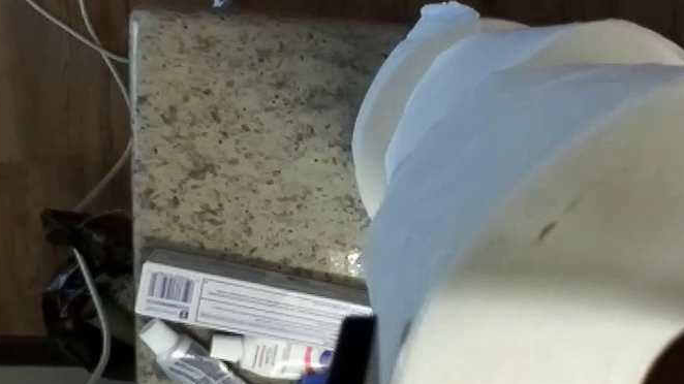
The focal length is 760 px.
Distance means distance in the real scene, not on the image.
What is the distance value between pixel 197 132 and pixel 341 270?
0.123 metres

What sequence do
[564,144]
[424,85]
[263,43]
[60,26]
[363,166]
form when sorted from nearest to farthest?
[564,144], [424,85], [363,166], [263,43], [60,26]

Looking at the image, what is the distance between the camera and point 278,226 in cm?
49.0

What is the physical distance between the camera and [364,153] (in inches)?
14.74

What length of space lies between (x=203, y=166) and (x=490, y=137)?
1.058ft

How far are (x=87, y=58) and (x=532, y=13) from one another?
738 mm

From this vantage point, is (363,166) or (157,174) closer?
(363,166)

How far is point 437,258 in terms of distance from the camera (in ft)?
0.493

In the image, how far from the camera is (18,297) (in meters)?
1.367

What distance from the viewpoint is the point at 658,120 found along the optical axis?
13.6 cm

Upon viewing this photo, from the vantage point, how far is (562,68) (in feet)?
0.707

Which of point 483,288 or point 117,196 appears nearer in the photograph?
point 483,288

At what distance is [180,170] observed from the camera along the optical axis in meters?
0.483

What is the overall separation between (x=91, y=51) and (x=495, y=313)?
125.5 cm

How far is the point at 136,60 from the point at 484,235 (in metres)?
0.372

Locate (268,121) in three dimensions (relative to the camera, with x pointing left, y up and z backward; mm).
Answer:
(44, 43, -478)

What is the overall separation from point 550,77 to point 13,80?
4.123 feet

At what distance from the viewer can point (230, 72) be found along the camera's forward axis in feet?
1.553

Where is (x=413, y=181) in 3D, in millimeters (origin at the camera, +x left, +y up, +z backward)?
(-21, 3, -218)

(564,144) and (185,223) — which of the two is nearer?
(564,144)

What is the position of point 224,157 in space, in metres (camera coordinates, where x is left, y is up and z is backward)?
(0.071, 0.020, -0.482)

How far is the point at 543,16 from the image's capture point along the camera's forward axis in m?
1.307

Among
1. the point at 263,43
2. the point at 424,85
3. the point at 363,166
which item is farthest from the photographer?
the point at 263,43
